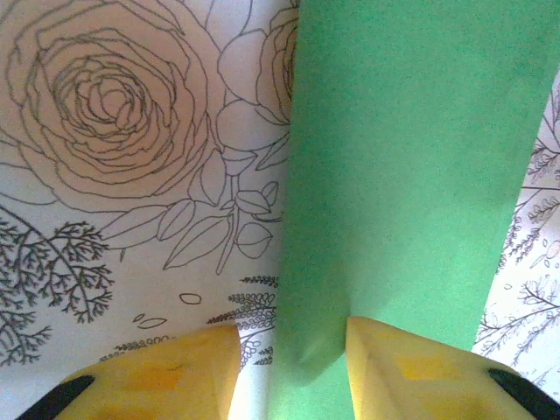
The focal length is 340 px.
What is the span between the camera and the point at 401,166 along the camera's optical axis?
0.091 m

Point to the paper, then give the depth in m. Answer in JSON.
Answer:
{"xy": [411, 176], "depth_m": 0.094}

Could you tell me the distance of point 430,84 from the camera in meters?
0.087

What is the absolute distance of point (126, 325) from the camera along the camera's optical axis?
3.07 inches

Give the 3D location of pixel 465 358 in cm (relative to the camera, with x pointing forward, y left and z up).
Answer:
(6.7, -3.6, -2.9)

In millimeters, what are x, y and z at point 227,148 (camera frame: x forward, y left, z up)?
(74, 12, 13)

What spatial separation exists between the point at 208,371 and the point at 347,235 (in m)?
0.047

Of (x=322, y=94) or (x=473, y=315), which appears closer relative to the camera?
(x=322, y=94)

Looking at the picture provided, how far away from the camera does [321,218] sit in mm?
86

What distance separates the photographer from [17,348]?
0.070 m

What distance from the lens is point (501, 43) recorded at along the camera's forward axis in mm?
93

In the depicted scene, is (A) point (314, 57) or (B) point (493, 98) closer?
(A) point (314, 57)

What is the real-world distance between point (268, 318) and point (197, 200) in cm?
4.0

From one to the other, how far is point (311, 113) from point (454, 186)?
0.182 feet

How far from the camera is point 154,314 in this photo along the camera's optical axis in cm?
8.0

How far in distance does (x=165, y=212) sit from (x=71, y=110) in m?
0.026

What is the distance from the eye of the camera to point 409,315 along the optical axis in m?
0.114

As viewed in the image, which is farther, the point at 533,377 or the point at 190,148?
the point at 533,377
